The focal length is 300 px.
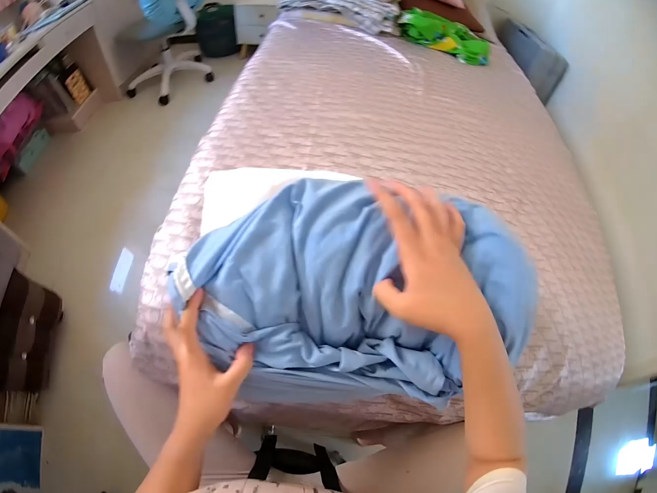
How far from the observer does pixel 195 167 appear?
539 millimetres

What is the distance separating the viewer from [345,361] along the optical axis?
31.3cm

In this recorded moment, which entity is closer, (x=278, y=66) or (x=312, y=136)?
(x=312, y=136)

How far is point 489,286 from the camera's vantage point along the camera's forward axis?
301 millimetres

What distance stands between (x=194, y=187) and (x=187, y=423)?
412 mm

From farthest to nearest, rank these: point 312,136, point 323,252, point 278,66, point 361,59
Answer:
point 361,59, point 278,66, point 312,136, point 323,252

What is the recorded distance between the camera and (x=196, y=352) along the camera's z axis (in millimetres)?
285

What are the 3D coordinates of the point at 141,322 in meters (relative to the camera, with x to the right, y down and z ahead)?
(-0.300, 0.122, 0.411)

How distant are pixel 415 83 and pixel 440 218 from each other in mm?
675

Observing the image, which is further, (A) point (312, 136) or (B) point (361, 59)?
(B) point (361, 59)

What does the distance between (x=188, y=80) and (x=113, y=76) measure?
46.6 cm

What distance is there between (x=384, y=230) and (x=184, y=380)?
0.27 m

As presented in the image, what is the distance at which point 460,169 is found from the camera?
0.64 m

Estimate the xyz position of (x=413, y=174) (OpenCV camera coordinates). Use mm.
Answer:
(181, -150, 608)

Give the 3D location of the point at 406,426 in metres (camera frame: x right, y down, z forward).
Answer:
(0.189, 0.400, 0.582)

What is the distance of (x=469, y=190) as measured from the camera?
24.01 inches

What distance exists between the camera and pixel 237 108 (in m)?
0.63

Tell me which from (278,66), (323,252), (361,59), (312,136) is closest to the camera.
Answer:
(323,252)

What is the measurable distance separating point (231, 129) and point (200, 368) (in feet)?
1.65

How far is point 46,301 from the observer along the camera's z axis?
0.65 metres

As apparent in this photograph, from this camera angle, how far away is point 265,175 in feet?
1.73

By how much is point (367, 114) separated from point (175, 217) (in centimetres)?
48.7
